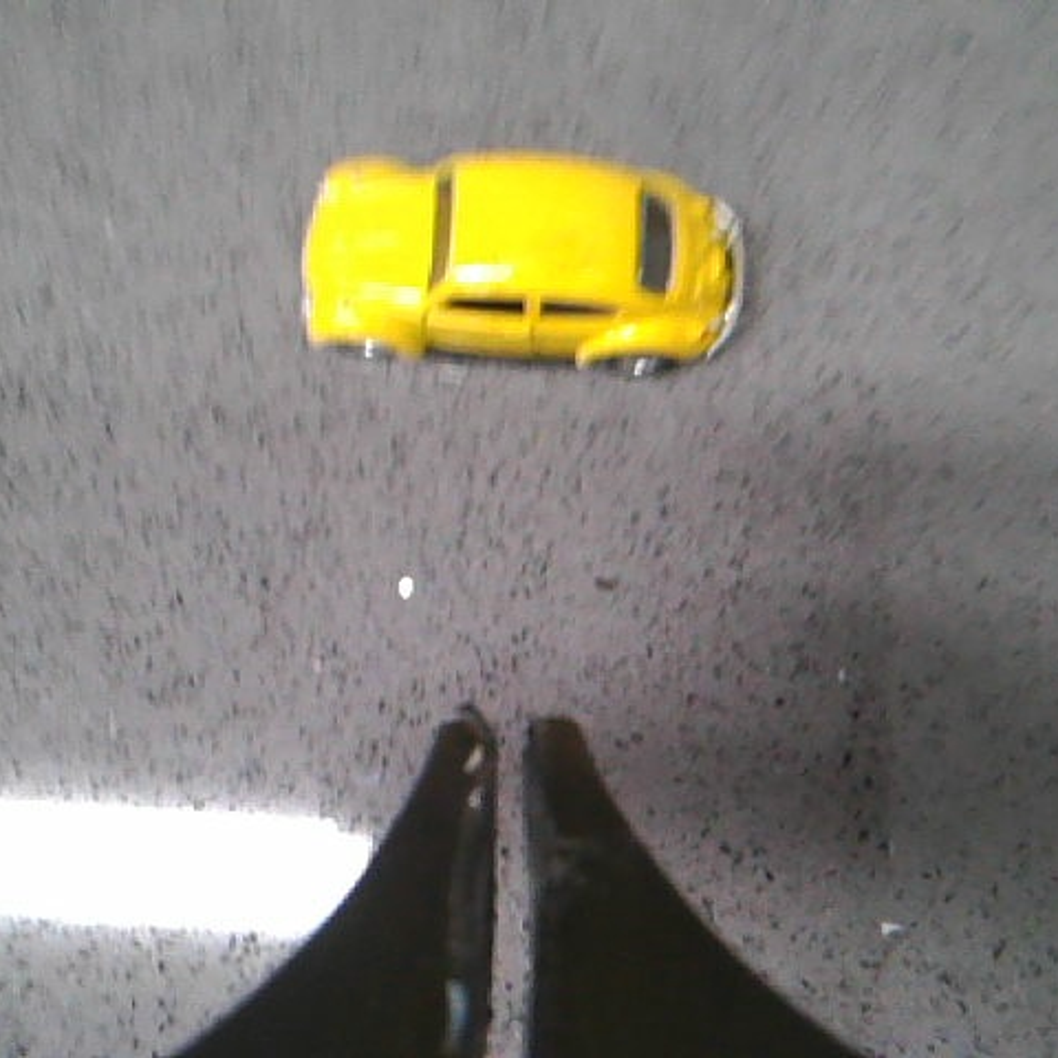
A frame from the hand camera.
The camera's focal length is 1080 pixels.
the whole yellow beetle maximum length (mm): 110
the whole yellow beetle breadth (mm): 49
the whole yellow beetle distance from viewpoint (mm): 246
